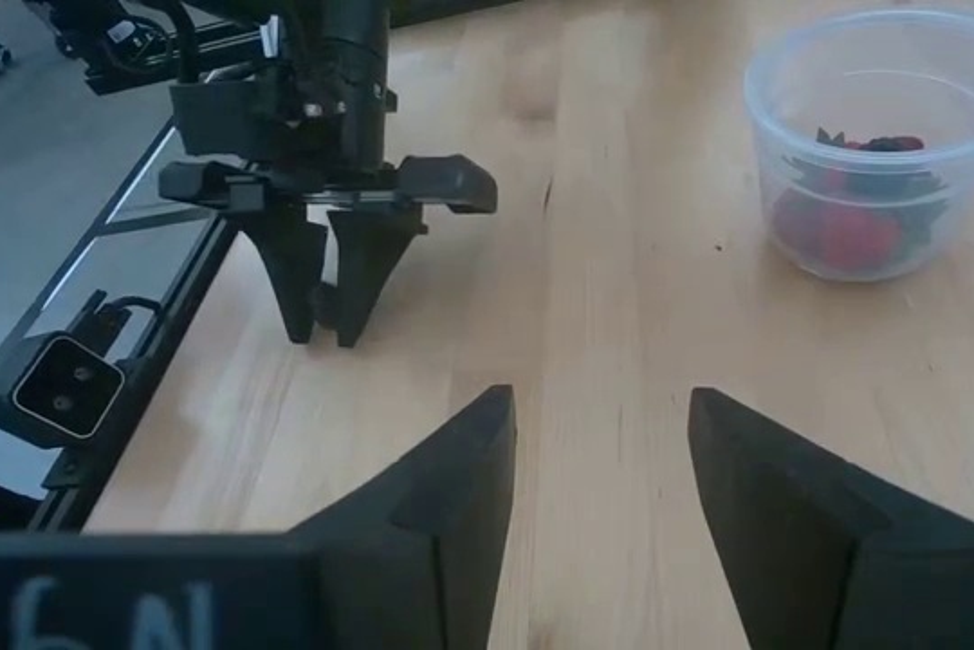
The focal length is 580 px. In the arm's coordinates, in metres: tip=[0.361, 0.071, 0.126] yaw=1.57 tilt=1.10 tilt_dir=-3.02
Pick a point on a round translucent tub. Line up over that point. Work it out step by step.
Round translucent tub: pixel (767, 127)
Where the gripper would land: (678, 618)
Error right in the picture: about 0.064 m
Error up in the picture: about 0.155 m
Picture right, in the arm's axes = (cos(yaw), sin(yaw)) = (cos(1.57), sin(1.57)) = (0.001, 1.000)
Picture up, in the arm's axes = (-sin(yaw), cos(yaw)) = (-1.000, 0.001)
Move = error right * picture right + error up * picture up = 0.064 * (0.001, 1.000) + 0.155 * (-1.000, 0.001) = (-0.155, 0.064) m
Goal = tip + move = (0.361, 0.071) + (-0.155, 0.064) = (0.206, 0.135) m
Distance to move = sqrt((-0.155)^2 + 0.064^2) = 0.168 m
Lined up before moving (within 0.02 m)? 0.168 >= 0.02, so no
